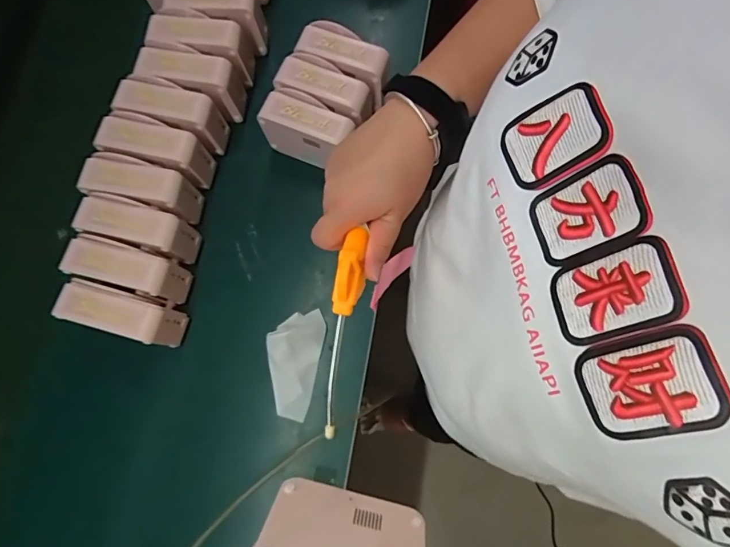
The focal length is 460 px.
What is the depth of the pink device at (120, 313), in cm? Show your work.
Opposite edges: (58, 295), (186, 332)
True size ≈ 17.0 cm
Size in the image = sqrt((186 - 58)^2 + (332 - 295)^2) = 133 px
Distance = focal length * true size / size in the image = 460 * 17.0 / 133 = 58.8 cm
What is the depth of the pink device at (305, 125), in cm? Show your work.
Opposite edges: (258, 112), (338, 144)
True size ≈ 12.2 cm
Size in the image = sqrt((338 - 258)^2 + (144 - 112)^2) = 86 px
Distance = focal length * true size / size in the image = 460 * 12.2 / 86 = 65.3 cm
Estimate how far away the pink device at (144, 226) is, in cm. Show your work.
Opposite edges: (77, 209), (200, 245)
True size ≈ 17.2 cm
Size in the image = sqrt((200 - 77)^2 + (245 - 209)^2) = 128 px
Distance = focal length * true size / size in the image = 460 * 17.2 / 128 = 61.8 cm
